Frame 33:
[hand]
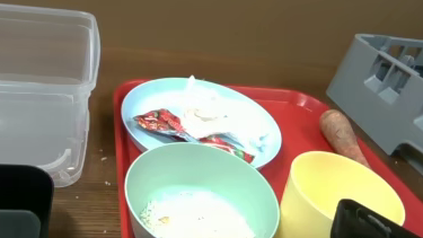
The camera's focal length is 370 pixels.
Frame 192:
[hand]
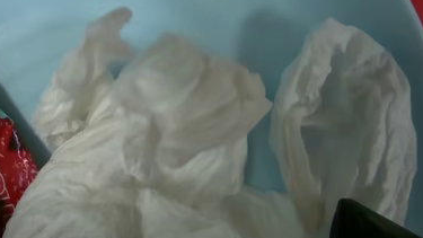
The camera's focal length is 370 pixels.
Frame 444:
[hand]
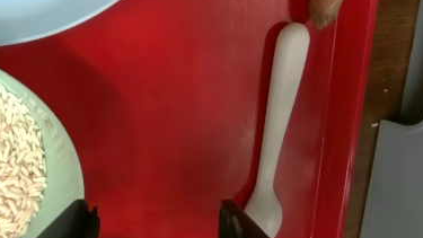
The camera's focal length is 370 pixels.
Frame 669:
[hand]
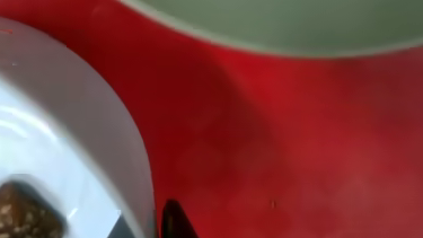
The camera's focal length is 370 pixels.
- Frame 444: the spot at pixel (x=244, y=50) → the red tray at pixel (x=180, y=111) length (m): 0.049
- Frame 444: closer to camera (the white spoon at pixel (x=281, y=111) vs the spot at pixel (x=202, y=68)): spot at pixel (x=202, y=68)
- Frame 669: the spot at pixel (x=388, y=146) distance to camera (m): 0.132
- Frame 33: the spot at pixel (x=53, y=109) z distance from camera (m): 0.276
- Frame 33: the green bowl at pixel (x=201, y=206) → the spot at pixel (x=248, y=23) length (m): 0.392
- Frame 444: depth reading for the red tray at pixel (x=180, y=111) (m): 0.197
